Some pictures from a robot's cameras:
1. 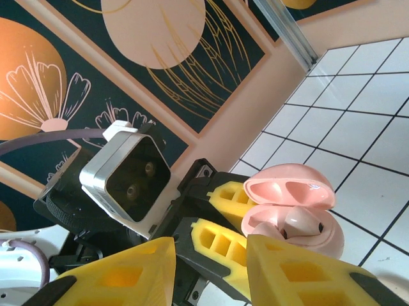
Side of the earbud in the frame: right.
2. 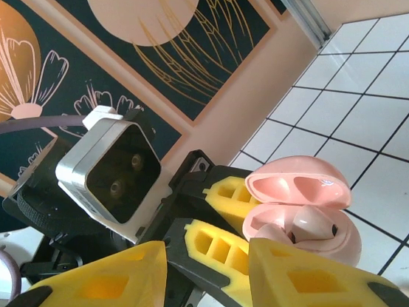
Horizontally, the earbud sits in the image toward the right.
